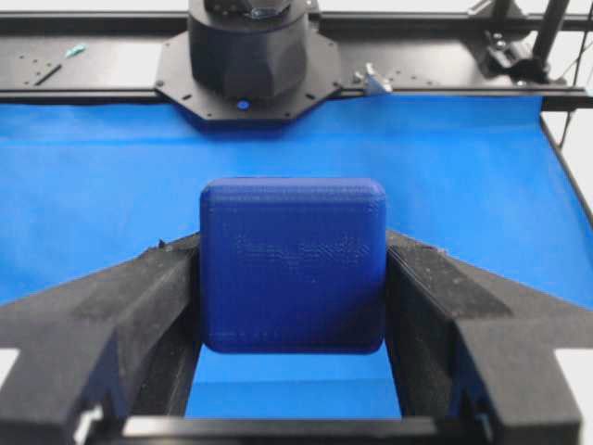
* **measured depth of the surface at (534,354):** 8.7cm
* **distance camera to the surface at (482,44):** 75.3cm
* **depth of the surface at (76,75):** 68.3cm
* **nearest to cam (the surface at (521,151)|the surface at (299,370)):** the surface at (299,370)
